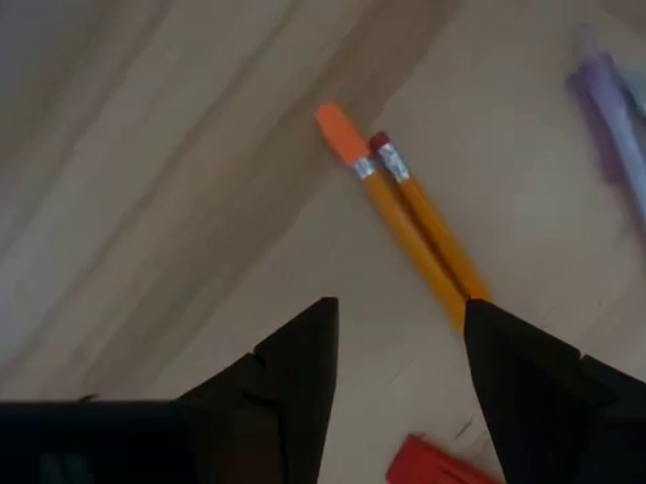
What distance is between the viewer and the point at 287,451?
64mm

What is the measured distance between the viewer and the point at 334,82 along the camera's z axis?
6.61 inches

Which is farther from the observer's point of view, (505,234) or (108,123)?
(108,123)

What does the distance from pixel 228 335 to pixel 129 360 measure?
4.3 cm

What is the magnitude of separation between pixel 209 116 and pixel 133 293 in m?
0.078

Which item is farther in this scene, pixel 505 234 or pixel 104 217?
pixel 104 217

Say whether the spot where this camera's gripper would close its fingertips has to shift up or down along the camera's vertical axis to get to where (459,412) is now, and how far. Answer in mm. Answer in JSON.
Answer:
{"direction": "down", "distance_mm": 47}

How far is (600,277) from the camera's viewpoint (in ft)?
0.514

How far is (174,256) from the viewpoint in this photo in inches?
7.11

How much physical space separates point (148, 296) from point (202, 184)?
0.165 feet

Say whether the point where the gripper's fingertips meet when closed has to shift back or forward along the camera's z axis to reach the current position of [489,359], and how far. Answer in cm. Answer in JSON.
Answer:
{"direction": "back", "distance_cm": 2.2}

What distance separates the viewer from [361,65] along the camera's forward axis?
0.545 feet

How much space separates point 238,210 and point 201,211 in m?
0.015

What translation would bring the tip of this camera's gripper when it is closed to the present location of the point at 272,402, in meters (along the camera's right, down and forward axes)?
(-0.028, 0.001, -0.048)

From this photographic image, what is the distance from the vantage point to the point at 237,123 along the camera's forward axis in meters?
0.174

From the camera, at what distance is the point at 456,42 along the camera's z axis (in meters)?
0.160

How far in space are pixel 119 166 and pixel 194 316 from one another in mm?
67

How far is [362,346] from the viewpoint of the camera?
17.1cm

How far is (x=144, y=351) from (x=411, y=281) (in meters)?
0.112

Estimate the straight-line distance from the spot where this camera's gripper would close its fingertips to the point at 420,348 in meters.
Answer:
0.067

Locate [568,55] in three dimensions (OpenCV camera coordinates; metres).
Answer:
(0.092, -0.070, 0.154)

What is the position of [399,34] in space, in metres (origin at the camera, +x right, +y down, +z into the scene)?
(0.029, -0.079, 0.163)

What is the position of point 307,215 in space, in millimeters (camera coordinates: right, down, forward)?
(-6, -10, 172)

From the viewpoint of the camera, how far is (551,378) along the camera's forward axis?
0.063 metres

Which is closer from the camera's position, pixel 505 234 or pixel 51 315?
pixel 505 234
